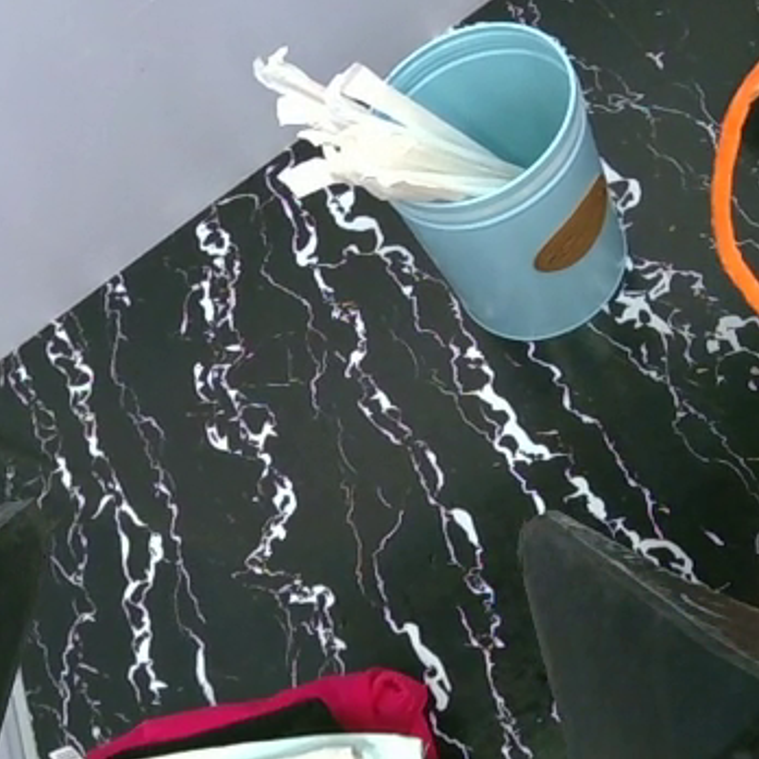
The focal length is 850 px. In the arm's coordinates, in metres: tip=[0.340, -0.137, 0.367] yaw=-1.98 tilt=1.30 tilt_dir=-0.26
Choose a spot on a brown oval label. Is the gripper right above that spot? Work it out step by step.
Brown oval label: pixel (576, 236)
Where the gripper would land: (603, 689)
Offset right in the picture ≈ 0.028 m, after correcting for the viewing angle (in raw pixels, the point is left of the landing spot)
Offset up in the picture ≈ 0.215 m
Picture right, in the arm's axes = (cos(yaw), sin(yaw)) = (cos(-1.98), sin(-1.98)) = (-0.398, -0.917)
Picture up, in the arm's axes = (-sin(yaw), cos(yaw)) = (0.917, -0.398)
Move = offset right × picture right + offset up × picture up = 0.028 × (-0.398, -0.917) + 0.215 × (0.917, -0.398) = (0.186, -0.111) m
Goal = tip + move = (0.340, -0.137) + (0.186, -0.111) = (0.526, -0.248) m
Length of the move = √(0.186² + (-0.111)²) = 0.217 m
Lined up (within 0.02 m)? 0.217 ≥ 0.02, so no
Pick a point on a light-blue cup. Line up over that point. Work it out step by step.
Light-blue cup: pixel (533, 251)
Where the gripper would land: (603, 689)
Offset right in the picture ≈ 0.008 m, after correcting for the viewing angle (in raw pixels, the point is left of the landing spot)
Offset up in the picture ≈ 0.204 m
Picture right, in the arm's axes = (cos(yaw), sin(yaw)) = (cos(-1.98), sin(-1.98)) = (-0.398, -0.917)
Picture up, in the arm's axes = (-sin(yaw), cos(yaw)) = (0.917, -0.398)
Move = offset right × picture right + offset up × picture up = 0.008 × (-0.398, -0.917) + 0.204 × (0.917, -0.398) = (0.184, -0.089) m
Goal = tip + move = (0.340, -0.137) + (0.184, -0.089) = (0.524, -0.226) m
Length of the move = √(0.184² + (-0.089)²) = 0.204 m
Lined up to begin with (within 0.02 m)? 0.204 ≥ 0.02, so no
